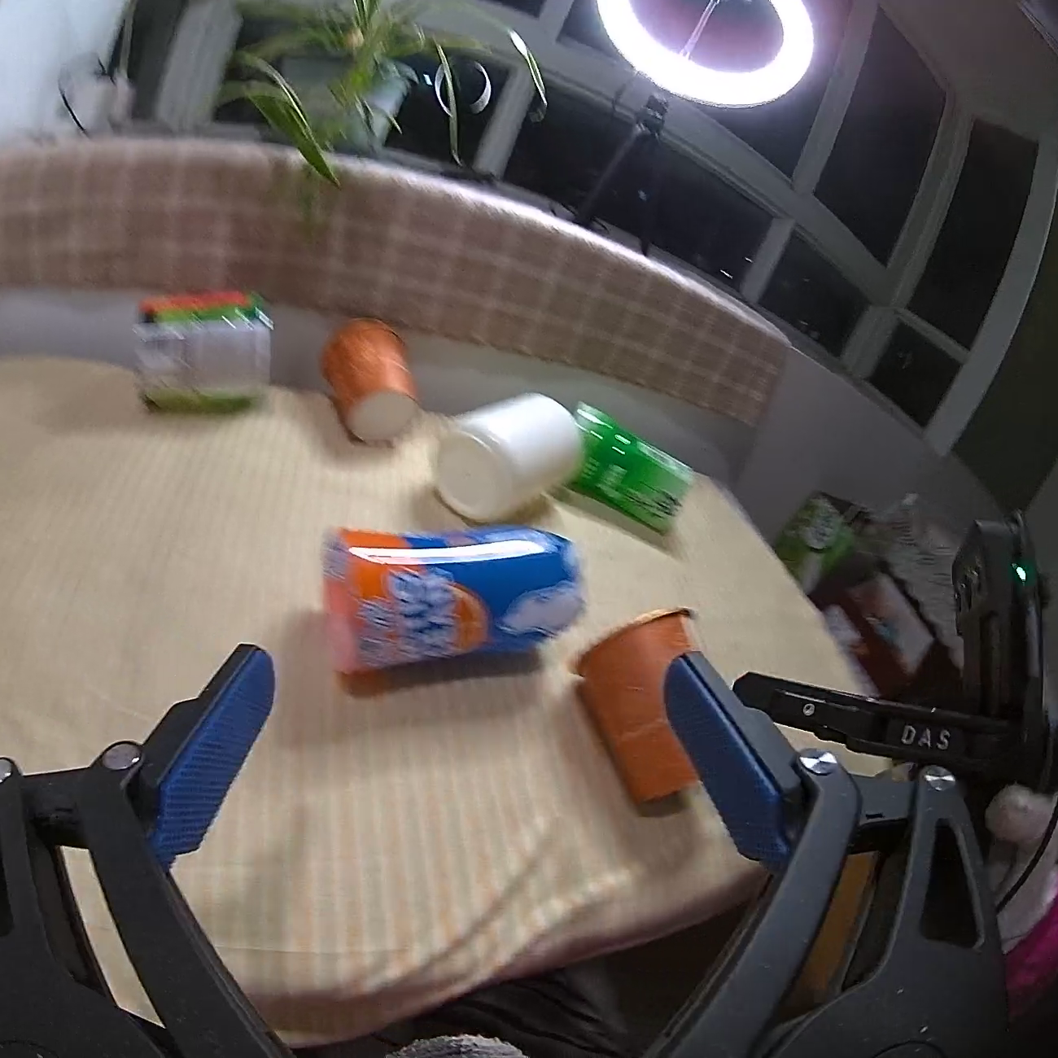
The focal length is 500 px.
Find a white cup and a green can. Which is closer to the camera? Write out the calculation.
White cup: pixel (504, 453), depth ~ 31.1 cm
Green can: pixel (631, 475), depth ~ 40.1 cm
Comparison: 31.1 < 40.1
Answer: white cup
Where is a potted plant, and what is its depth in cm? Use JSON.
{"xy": [324, 111], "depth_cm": 27.6}
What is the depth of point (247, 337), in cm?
31.3
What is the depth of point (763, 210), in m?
1.106
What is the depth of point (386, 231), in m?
0.365
